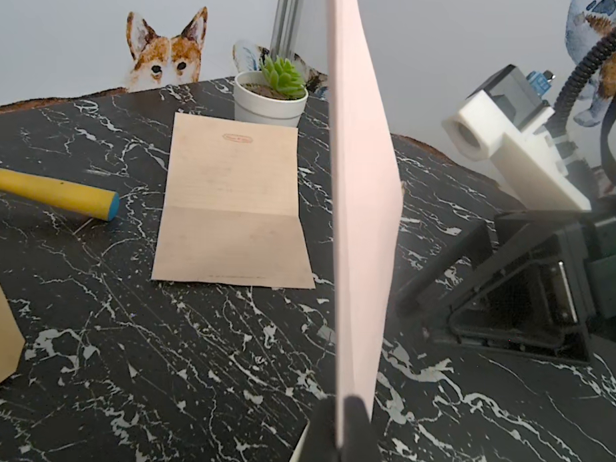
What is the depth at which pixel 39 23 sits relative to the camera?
538 millimetres

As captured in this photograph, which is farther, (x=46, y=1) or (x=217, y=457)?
(x=46, y=1)

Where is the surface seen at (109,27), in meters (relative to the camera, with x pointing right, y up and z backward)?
(-0.269, 0.263, -0.605)

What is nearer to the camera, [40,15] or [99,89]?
[40,15]

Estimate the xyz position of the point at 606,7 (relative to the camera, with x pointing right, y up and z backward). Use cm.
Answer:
(40.8, 28.6, -54.9)

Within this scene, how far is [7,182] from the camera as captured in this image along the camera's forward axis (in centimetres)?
39.4

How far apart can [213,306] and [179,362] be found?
55mm

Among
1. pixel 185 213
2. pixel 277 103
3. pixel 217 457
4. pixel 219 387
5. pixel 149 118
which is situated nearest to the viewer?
pixel 217 457

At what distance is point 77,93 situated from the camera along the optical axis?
24.27 inches

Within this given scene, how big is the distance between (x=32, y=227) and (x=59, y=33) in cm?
29.1

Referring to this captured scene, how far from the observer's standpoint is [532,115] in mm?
231

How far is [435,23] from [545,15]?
17.0 centimetres

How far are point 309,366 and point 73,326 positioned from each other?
0.168 meters

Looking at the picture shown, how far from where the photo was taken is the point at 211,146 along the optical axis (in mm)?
493

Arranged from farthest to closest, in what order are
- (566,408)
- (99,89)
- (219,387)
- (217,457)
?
(99,89) > (566,408) > (219,387) > (217,457)

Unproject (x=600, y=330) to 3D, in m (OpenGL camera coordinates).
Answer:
(0.145, -0.045, -0.218)

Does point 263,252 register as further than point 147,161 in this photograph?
No

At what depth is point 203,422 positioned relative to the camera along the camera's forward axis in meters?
0.304

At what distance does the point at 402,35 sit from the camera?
28.90 inches

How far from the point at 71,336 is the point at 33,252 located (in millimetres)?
91

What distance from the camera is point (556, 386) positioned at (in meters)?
0.389

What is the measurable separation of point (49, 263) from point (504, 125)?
0.349 m

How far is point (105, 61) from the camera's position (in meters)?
0.622
